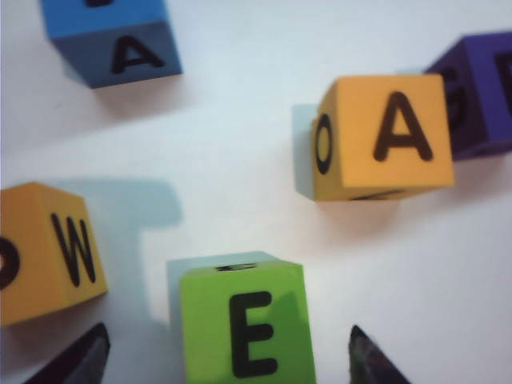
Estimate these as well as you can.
If the purple cube located at x=475, y=68 tows the green block located at x=244, y=311 behind it, which way is the pair heading in the image, right or left?
=> Right.
Assuming x increases rightward, does the purple cube located at x=475, y=68 have a larger x-coordinate than the image's centre pixel?
=> Yes.
The arm must reach the green block located at x=244, y=311, starting from the yellow-orange cube located at x=52, y=271; which direction across the image is that, left or right?
=> Right.
Using screen coordinates where y increases downward, is the dy needed to move a cursor from the yellow-orange cube located at x=52, y=271 to the purple cube located at x=475, y=68 negative or positive?
=> Negative.
Suppose the arm on whichever side of the frame is closer handles the yellow-orange cube located at x=52, y=271. Is that the left-side arm?
=> Yes.
